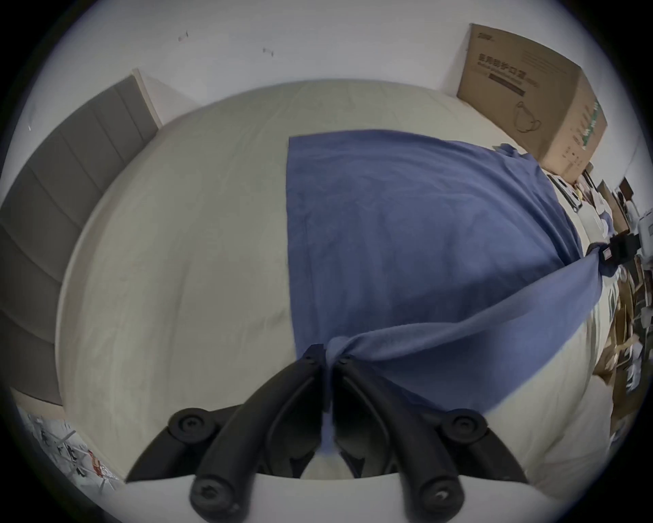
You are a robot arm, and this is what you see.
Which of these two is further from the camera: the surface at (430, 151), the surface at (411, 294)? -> The surface at (430, 151)
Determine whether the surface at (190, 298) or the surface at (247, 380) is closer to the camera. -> The surface at (247, 380)
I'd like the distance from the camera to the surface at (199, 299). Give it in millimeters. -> 158 millimeters
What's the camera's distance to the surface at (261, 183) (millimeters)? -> 227 millimeters
